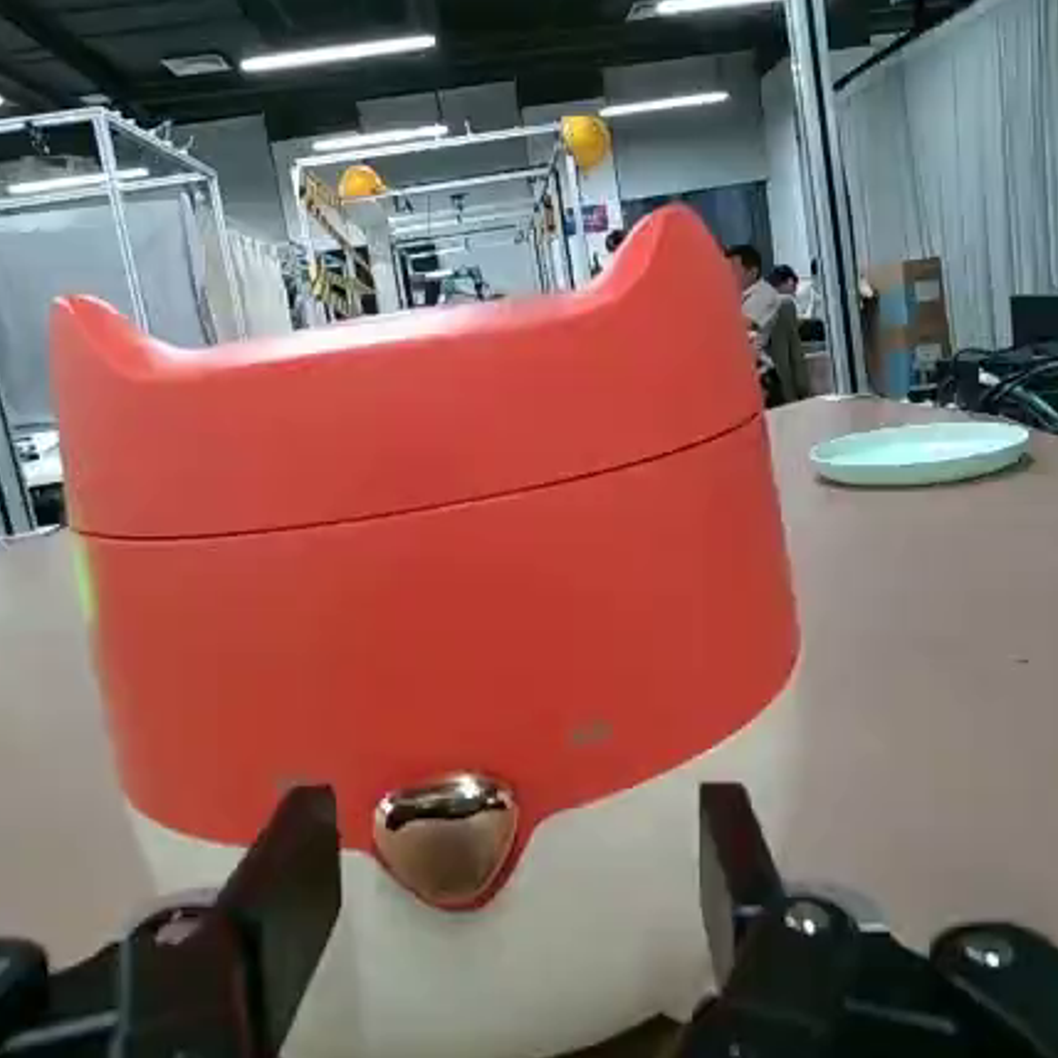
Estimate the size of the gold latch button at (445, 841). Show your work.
Actual span ~ 2.7 cm
Opposite edges: (374, 841), (517, 841)
Span in the image = 517 - 374 = 143 px
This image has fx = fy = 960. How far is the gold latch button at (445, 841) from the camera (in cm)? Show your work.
Distance from the camera = focal length * actual span / span in the image = 960 * 2.7 / 143 = 18.1 cm
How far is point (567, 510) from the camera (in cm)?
17.9
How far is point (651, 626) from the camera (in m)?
0.191
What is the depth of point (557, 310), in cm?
18.0
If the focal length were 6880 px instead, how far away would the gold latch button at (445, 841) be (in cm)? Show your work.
Distance from the camera = focal length * actual span / span in the image = 6880 * 2.7 / 143 = 129.9 cm
